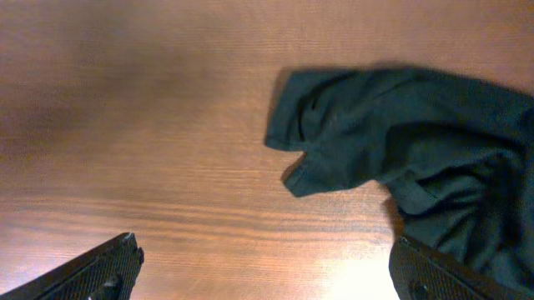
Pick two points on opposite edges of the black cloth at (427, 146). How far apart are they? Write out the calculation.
Real span ≈ 14.3 cm
Edges: (399, 212), (457, 77)
Apparent span = √((457 - 399)² + (212 - 77)²) = 147 px
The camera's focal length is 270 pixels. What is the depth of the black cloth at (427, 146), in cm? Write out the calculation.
Depth = focal length · real span / apparent span = 270 · 14.3 / 147 = 26.3 cm
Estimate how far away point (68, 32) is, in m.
0.313
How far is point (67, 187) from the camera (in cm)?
28.9
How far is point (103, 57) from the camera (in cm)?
30.6
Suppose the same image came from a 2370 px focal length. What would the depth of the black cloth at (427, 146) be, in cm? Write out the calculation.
Depth = focal length · real span / apparent span = 2370 · 14.3 / 147 = 230.6 cm
